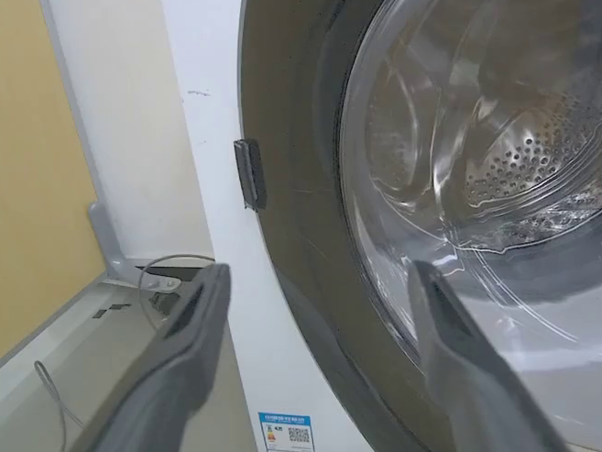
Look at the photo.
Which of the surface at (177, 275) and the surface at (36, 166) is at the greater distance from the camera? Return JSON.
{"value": "surface at (177, 275)"}
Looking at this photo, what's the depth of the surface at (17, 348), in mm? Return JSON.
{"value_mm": 895}
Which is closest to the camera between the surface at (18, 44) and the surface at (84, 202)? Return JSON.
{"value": "surface at (18, 44)"}
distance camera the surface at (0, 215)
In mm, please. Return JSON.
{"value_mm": 860}
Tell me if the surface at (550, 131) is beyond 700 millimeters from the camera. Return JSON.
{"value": false}
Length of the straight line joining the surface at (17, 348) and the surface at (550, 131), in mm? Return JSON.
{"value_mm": 988}
